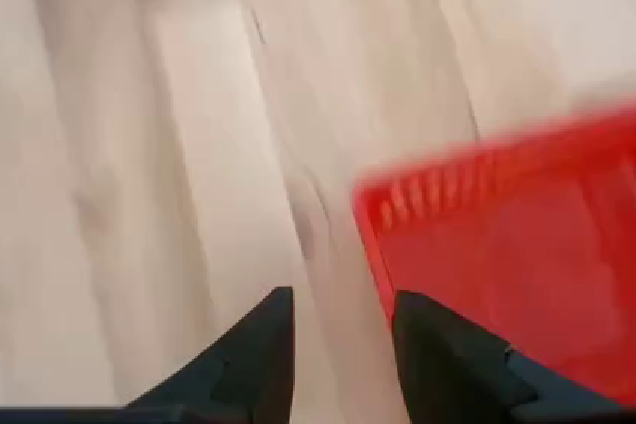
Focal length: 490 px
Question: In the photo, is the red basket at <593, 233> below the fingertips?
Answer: No.

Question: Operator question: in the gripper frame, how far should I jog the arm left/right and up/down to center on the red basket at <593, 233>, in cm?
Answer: 12.3 cm right and 2.8 cm down.

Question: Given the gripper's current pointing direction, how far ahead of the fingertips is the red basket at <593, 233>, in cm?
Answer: 11.1 cm.

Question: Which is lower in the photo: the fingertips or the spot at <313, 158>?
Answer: The fingertips.

